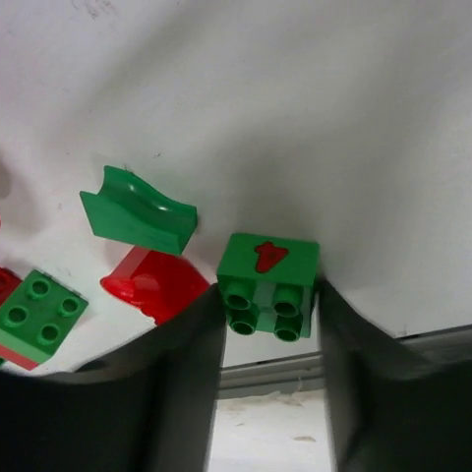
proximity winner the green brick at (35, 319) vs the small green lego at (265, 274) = the small green lego
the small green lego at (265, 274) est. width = 32 mm
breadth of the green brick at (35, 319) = 31 mm
